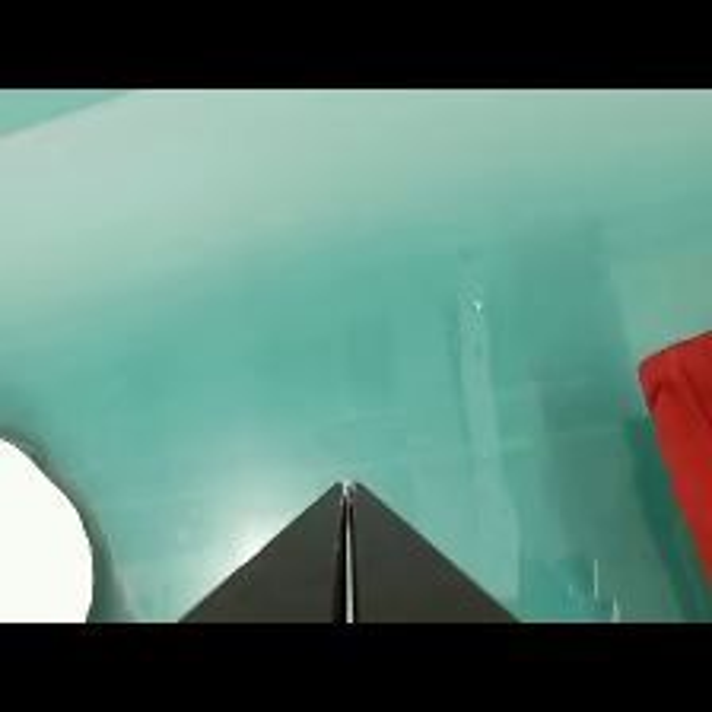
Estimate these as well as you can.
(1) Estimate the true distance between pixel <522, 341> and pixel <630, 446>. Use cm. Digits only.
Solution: 9.3
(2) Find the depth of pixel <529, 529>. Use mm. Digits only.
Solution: 448
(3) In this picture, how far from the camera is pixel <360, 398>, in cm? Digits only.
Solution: 49.8
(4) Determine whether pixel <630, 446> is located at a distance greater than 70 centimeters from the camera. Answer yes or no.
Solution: no
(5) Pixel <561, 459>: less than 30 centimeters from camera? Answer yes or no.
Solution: no
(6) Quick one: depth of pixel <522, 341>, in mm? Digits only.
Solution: 475
